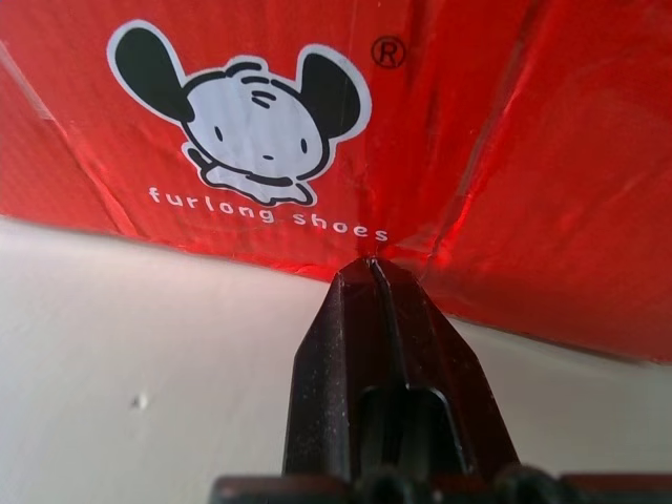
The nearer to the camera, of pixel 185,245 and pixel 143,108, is pixel 143,108.
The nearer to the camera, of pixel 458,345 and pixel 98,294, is pixel 458,345.
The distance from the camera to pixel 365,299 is 7.1 cm.
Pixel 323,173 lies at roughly 8.3 cm from the camera.
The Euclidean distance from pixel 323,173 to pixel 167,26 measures 3.7 cm.
